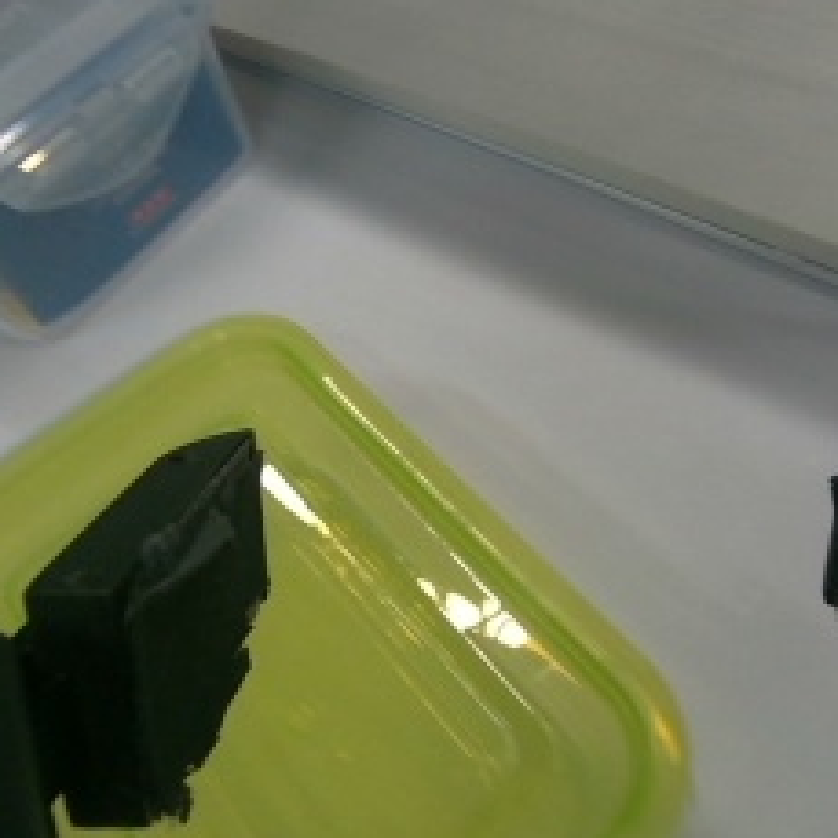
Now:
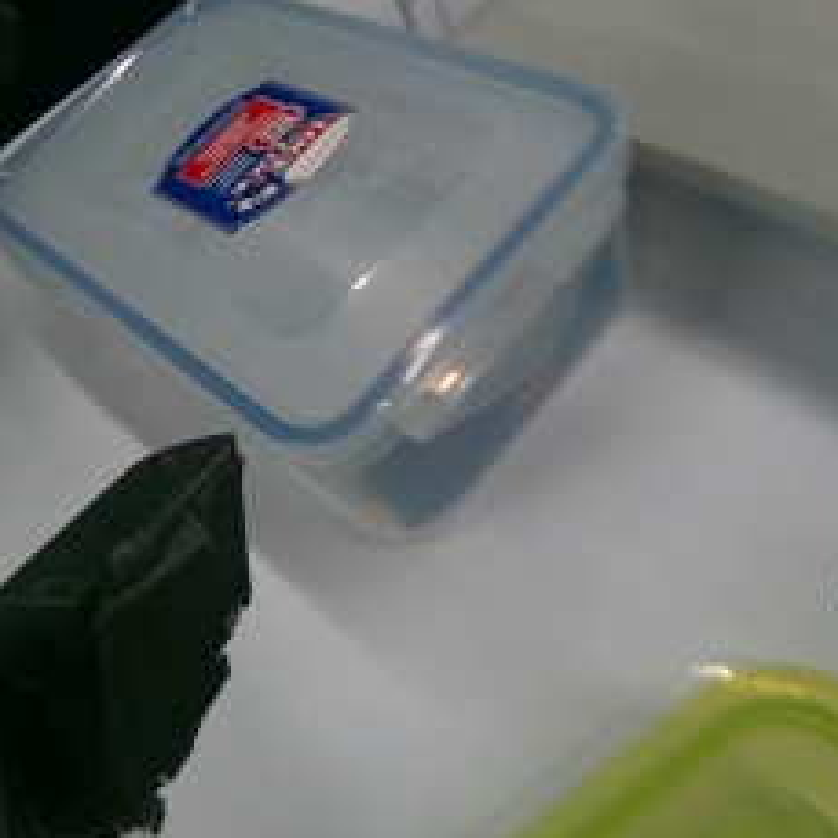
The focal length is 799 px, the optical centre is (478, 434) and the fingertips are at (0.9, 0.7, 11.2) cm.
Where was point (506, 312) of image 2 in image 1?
[85, 113]
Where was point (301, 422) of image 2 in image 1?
out of view
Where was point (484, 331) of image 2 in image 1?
[66, 127]
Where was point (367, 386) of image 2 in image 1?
out of view
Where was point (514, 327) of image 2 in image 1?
[97, 131]
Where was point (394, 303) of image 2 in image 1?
out of view
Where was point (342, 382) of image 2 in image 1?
out of view
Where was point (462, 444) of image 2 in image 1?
[83, 249]
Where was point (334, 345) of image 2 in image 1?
out of view
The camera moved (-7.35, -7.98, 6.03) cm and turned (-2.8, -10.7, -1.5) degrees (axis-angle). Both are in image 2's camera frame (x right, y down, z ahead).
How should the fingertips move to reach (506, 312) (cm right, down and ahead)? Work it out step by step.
Match in image 1: (85, 113)
Lens distortion: small
Without the rotation = (85, 113) rotated by (2.8, 10.7, 1.5) degrees = (259, 83)
Disparity in x = 259 - 506 = -247 px
Pixels from centre = 259 - 478 = -219 px
Depth = (focal length × move right - pixels from centre × move ahead) / disparity = (799 × (-7.35) - (-219) × 6.03) / (-247) = (-5872.65 - (-1320.57)) / (-247) = -4552.08 / (-247) = 18.4 cm
Right of the camera = (x - centre x) × depth / focal length = (506 - 478) × 18.4 / 799 = 0.6 cm
Down from the camera = (y - centre y) × depth / focal length = (312 - 434) × 18.4 / 799 = -2.8 cm
From the fingertips = (right, down, depth) - fingertips = (0.6, -2.8, 18.4) - (0.9, 0.7, 11.2) = (-0.3, -3.5, 7.2) cm
Would the fingertips close on that exact spot? no
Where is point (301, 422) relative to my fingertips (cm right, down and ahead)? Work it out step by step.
Match in image 1: out of view, so can't triangulate
Depth ≈ 17.6 cm
Right of the camera = (x - centre x) × depth / focal length = (301 - 478) × 17.6 / 799 = -3.9 cm
Down from the camera = (y - centre y) × depth / focal length = (422 - 434) × 17.6 / 799 = -0.3 cm
From the fingertips = (right, down, depth) - fingertips = (-3.9, -0.3, 17.6) - (0.9, 0.7, 11.2) = (-4.8, -1.0, 6.4) cm
Would the fingertips close on that exact spot? no
